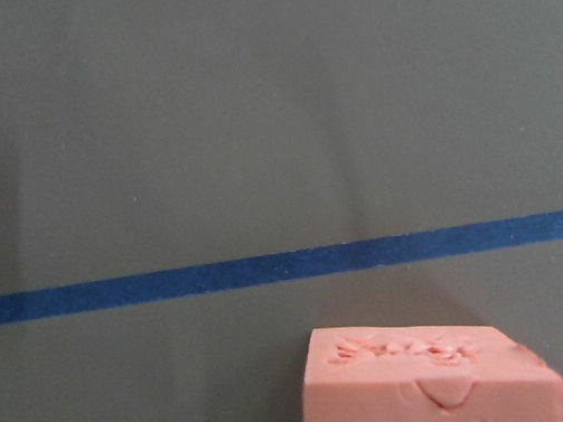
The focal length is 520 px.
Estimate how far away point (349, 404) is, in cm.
11.9
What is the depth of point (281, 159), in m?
0.181
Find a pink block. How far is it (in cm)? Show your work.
Pixel: (369, 374)
Edges: (306, 373), (556, 373)
Size in pixels = 556 − 306 = 250 px
Actual size ≈ 6.5 cm
Distance from the camera = focal length × actual size / size in pixels = 520 × 6.5 / 250 = 13.5 cm
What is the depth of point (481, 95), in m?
0.186
